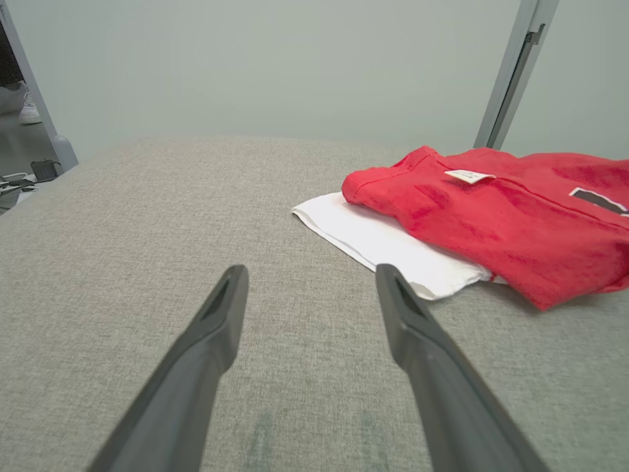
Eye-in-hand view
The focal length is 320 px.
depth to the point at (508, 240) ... 0.202 metres
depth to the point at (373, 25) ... 0.602 metres
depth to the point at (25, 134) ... 1.412 metres
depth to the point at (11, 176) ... 1.079 metres
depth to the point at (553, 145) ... 0.702 metres
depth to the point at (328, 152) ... 0.392 metres
